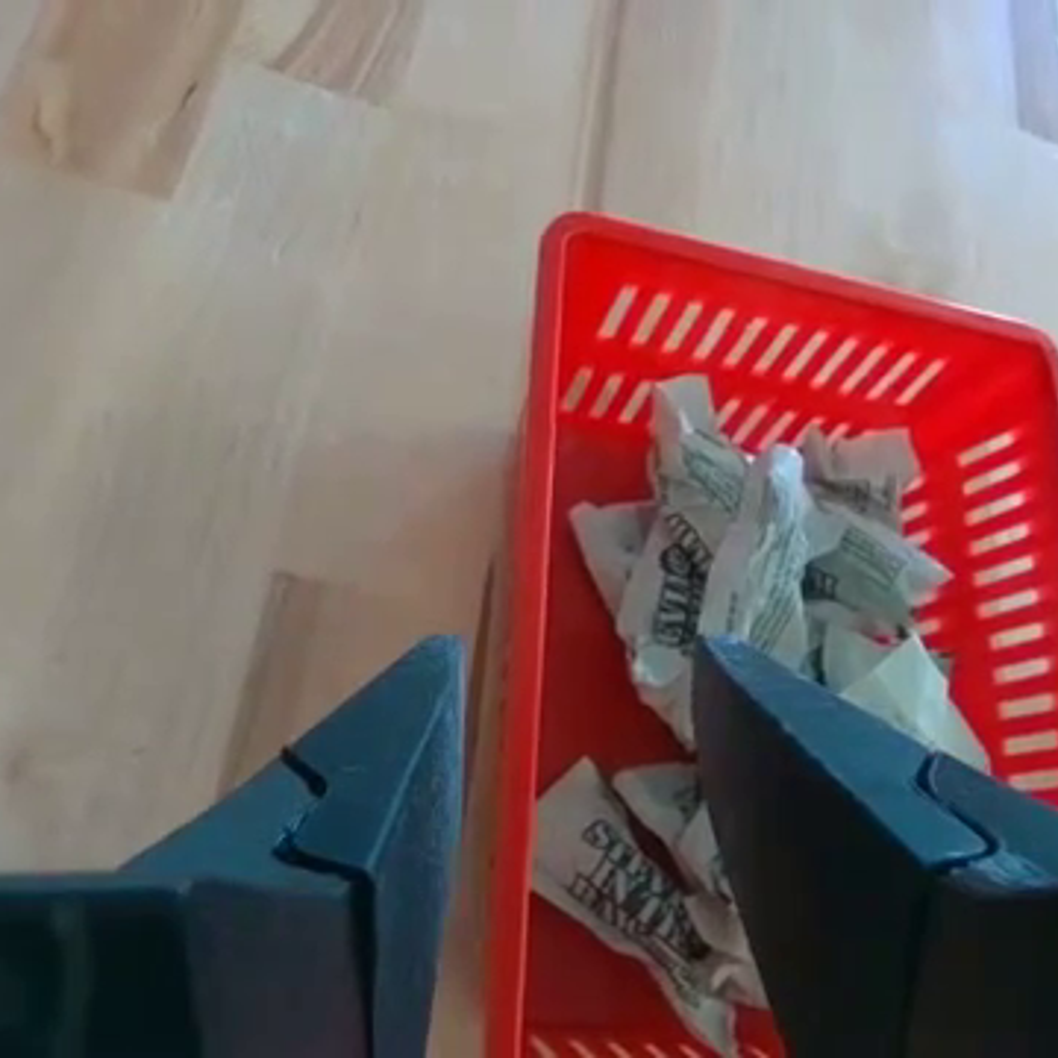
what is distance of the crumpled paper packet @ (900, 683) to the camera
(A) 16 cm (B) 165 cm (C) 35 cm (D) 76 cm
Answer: (A) 16 cm
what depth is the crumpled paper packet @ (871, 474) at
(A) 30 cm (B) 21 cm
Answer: (B) 21 cm
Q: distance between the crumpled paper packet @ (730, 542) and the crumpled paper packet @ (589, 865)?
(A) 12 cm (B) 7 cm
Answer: (B) 7 cm
